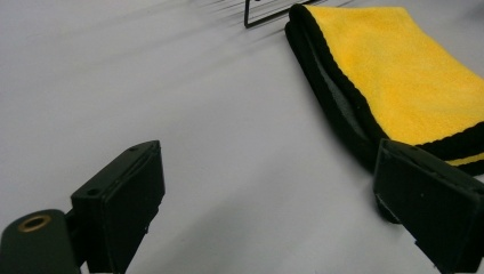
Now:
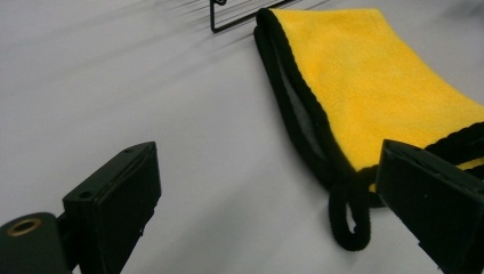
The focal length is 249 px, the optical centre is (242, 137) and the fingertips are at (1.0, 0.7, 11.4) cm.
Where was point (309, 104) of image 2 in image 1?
[348, 90]
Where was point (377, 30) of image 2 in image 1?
[404, 27]
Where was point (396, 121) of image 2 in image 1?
[432, 107]
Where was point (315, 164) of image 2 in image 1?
[358, 144]
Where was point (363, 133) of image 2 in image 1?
[401, 117]
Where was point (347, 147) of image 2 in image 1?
[387, 129]
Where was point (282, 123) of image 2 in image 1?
[319, 110]
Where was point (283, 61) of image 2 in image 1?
[318, 52]
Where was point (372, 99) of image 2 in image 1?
[406, 88]
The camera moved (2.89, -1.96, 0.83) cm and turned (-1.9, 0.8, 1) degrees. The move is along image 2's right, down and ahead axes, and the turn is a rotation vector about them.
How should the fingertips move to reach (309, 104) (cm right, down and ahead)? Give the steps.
Same point in image 1: (348, 90)
Lens distortion: small
With the camera's turn undone = (348, 90) rotated by (1.9, -0.8, -1) degrees = (344, 80)
Shift in x = 344 - 309 = 35 px
Pixels from centre = 344 - 242 = 102 px
Depth = (focal length · move right - pixels from centre · move ahead) / shift = (249 · 2.89 - 102 · 0.83) / 35 = (719.61 - 84.66) / 35 = 634.95 / 35 = 18.1 cm
Right of the camera = (x - centre x) · depth / focal length = (309 - 242) · 18.1 / 249 = 4.9 cm
Down from the camera = (y - centre y) · depth / focal length = (104 - 137) · 18.1 / 249 = -2.4 cm
From the fingertips = (right, down, depth) - fingertips = (4.9, -2.4, 18.1) - (1.0, 0.7, 11.4) = (3.9, -3.1, 6.7) cm
Between the fingers? no
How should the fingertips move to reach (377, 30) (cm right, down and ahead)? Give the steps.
Same point in image 1: (404, 27)
Lens distortion: small
With the camera's turn undone = (404, 27) rotated by (1.9, -0.8, -1) degrees = (400, 15)
Shift in x = 400 - 377 = 23 px
Pixels from centre = 400 - 242 = 158 px
Depth = (focal length · move right - pixels from centre · move ahead) / shift = (249 · 2.89 - 158 · 0.83) / 23 = (719.61 - 131.14) / 23 = 588.47 / 23 = 25.6 cm
Right of the camera ≈ 14.0 cm
Down from the camera ≈ -11.1 cm
From the fingertips = (right, down, depth) - fingertips = (14.0, -11.1, 25.6) - (1.0, 0.7, 11.4) = (13.0, -11.8, 14.2) cm
Between the fingers? no
